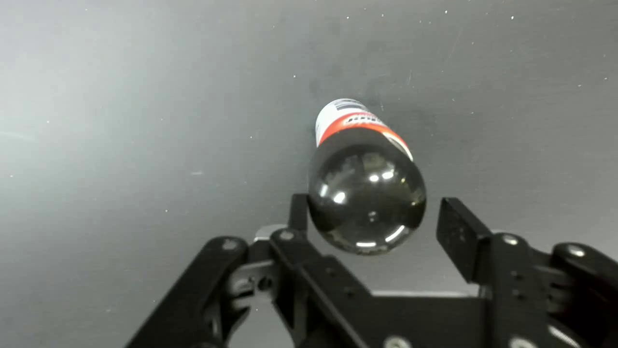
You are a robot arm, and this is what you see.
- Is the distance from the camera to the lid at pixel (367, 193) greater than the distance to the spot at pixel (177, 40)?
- No.
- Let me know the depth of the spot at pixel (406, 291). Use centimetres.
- 38.6 centimetres.
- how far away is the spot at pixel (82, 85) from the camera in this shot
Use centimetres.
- Around 31.3 centimetres.
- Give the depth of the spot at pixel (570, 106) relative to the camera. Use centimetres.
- About 32.5 centimetres.
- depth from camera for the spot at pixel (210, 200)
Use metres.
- The camera is 0.351 metres from the spot at pixel (210, 200).
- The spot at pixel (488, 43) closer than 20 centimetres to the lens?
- No.
